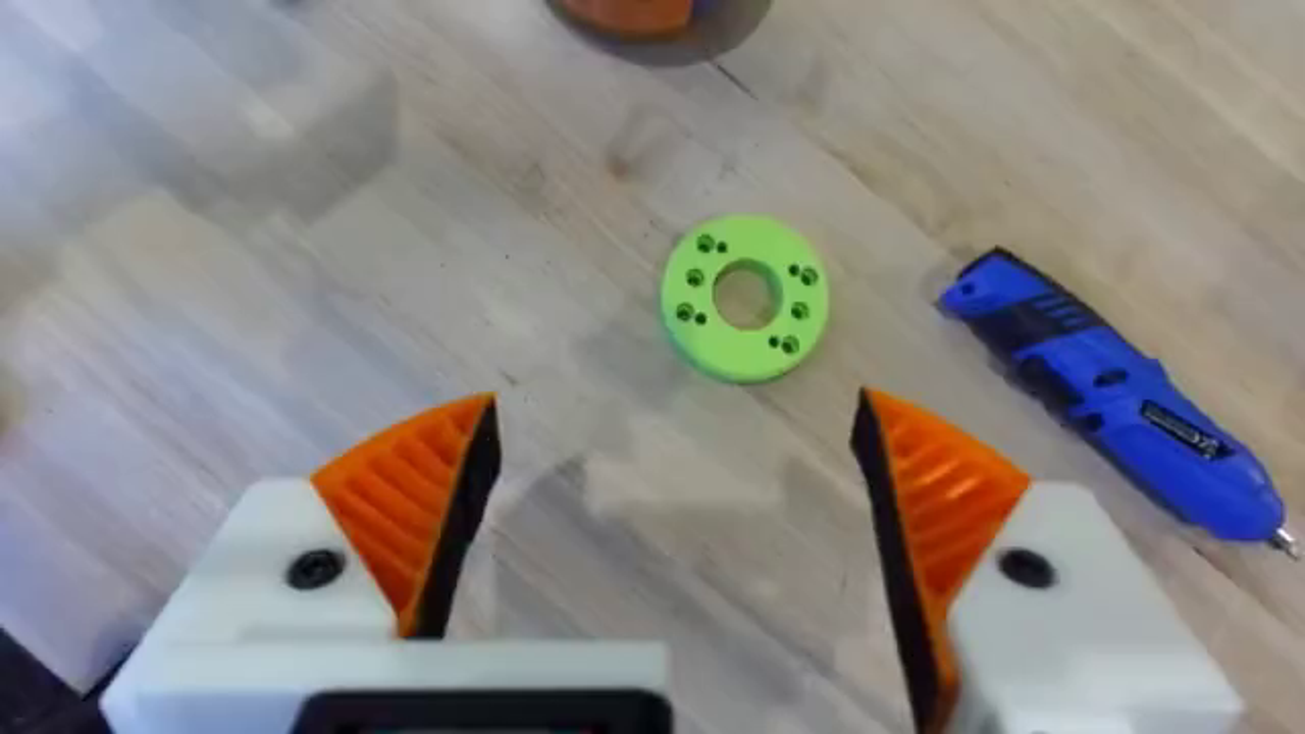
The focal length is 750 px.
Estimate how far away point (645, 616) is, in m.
0.379
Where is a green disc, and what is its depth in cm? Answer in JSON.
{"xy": [741, 355], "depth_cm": 38.4}
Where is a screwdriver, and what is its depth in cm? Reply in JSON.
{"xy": [1098, 384], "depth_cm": 37.8}
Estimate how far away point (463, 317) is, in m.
0.396
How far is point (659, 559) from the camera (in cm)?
38.4
